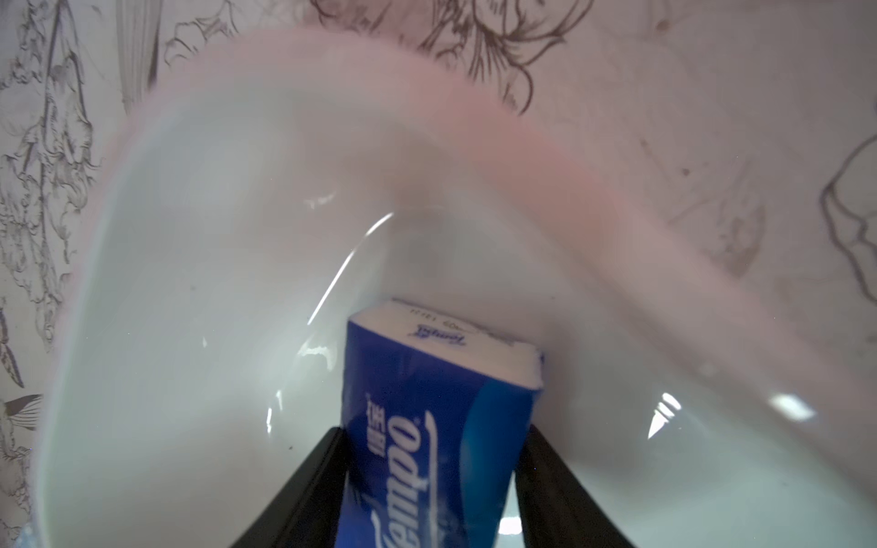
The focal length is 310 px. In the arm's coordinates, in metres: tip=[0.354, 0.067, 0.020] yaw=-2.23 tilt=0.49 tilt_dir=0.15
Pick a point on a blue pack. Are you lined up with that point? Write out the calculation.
Blue pack: pixel (426, 380)
Where the gripper would land: (432, 443)
Error right in the image ≈ 0.004 m
Error up in the image ≈ 0.028 m
Image right, in the arm's axes = (cos(yaw), sin(yaw)) = (cos(-2.23), sin(-2.23)) = (-0.612, -0.790)
Image up, in the arm's axes = (-sin(yaw), cos(yaw)) = (0.790, -0.612)
Move = error right · image right + error up · image up = 0.004 · (-0.612, -0.790) + 0.028 · (0.790, -0.612) = (0.020, -0.020) m
Goal = tip + move = (0.354, 0.067) + (0.020, -0.020) = (0.374, 0.047) m
Distance to move = √(0.020² + (-0.020)²) = 0.028 m
Lined up (within 0.02 m)? 0.028 ≥ 0.02, so no
